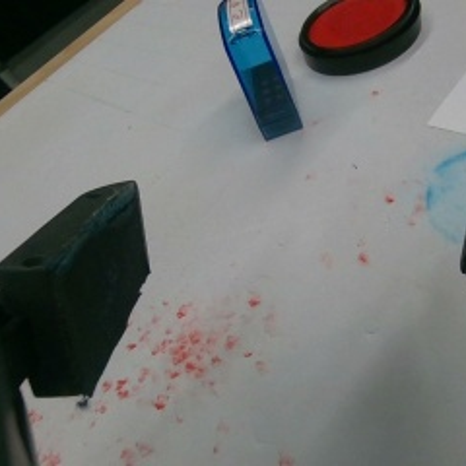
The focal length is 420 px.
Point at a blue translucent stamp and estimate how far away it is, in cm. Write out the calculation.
Position in the image: (247, 35)
Edges: (237, 74), (277, 59)
Apparent size = √((277 - 237)² + (74 - 59)²) = 43 px
Physical size ≈ 1.9 cm
Depth = focal length · physical size / apparent size = 420 · 1.9 / 43 = 18.6 cm
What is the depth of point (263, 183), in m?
0.204
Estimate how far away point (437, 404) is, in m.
0.124
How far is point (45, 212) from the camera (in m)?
0.253
